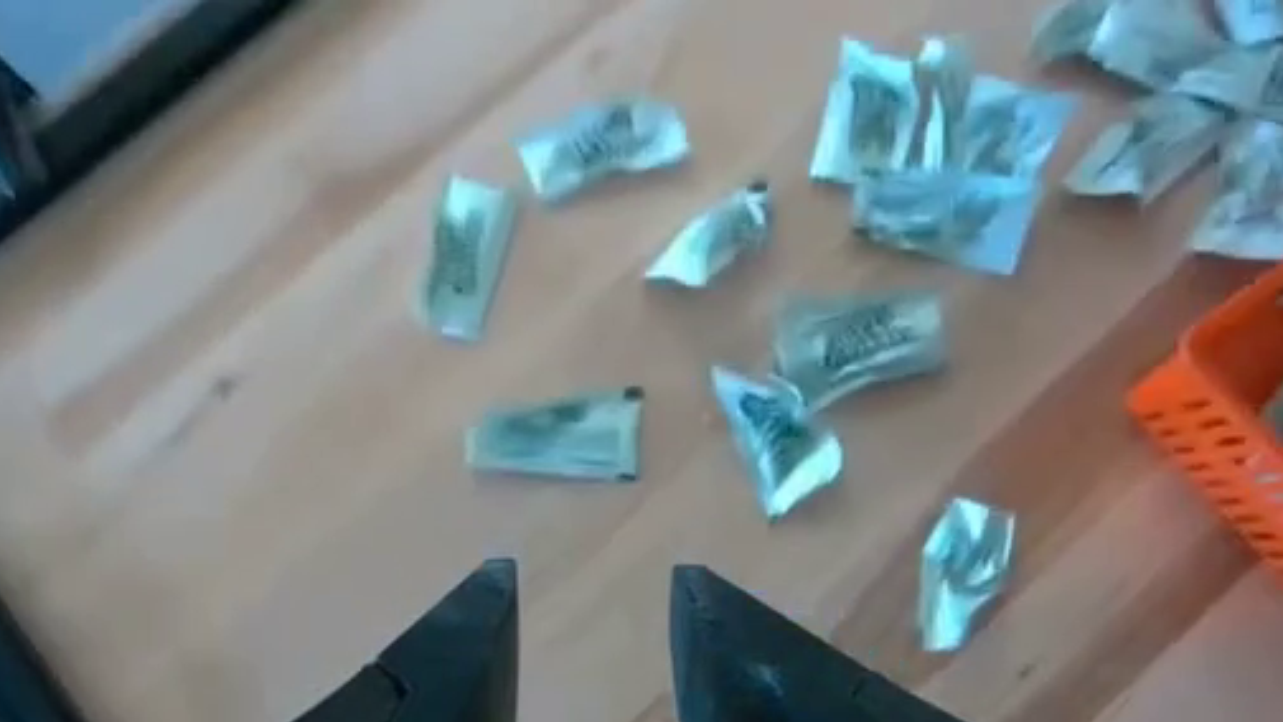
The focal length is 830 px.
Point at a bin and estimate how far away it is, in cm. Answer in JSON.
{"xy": [1248, 458], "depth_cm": 24.4}
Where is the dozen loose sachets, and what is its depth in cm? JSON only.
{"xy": [826, 344], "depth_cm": 29.4}
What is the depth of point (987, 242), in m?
0.298
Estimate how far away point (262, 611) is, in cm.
30.2
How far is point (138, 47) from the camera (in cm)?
33.7
